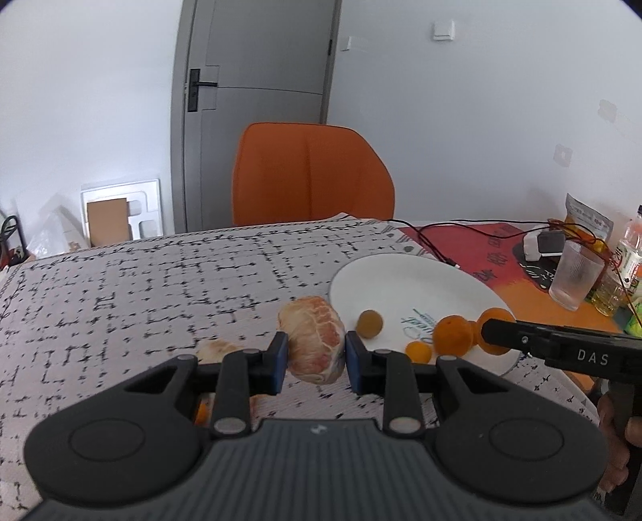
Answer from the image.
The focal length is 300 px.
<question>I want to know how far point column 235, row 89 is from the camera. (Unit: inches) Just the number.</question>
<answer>52.8</answer>
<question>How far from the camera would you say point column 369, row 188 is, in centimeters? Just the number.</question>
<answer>82.4</answer>
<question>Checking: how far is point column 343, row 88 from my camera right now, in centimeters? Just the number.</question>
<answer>144.6</answer>
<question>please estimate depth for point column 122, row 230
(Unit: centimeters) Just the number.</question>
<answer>136.2</answer>
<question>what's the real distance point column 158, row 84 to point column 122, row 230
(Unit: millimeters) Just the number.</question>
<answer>801</answer>
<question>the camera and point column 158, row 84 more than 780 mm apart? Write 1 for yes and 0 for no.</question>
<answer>1</answer>
